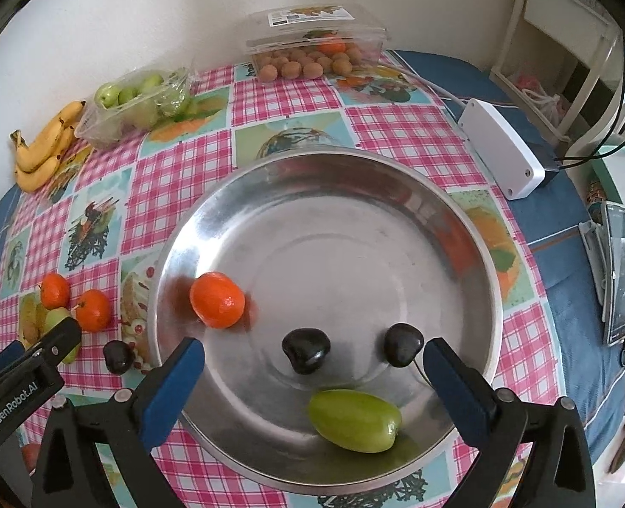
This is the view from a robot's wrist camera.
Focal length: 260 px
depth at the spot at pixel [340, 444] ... 11.4 cm.
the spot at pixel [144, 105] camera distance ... 22.4 cm.
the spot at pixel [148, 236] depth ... 20.0 cm.
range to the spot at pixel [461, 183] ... 21.1 cm.
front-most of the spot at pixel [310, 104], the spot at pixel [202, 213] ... The spot at pixel [202, 213].
